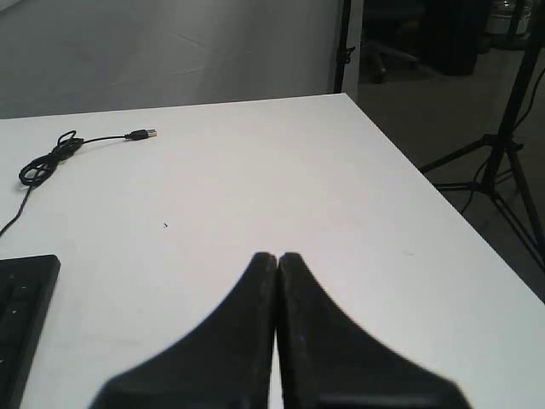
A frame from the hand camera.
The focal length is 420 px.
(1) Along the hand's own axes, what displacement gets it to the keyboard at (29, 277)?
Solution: 0.180 m left / 0.100 m down / 0.174 m forward
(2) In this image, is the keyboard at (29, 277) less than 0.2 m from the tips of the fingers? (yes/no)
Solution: No
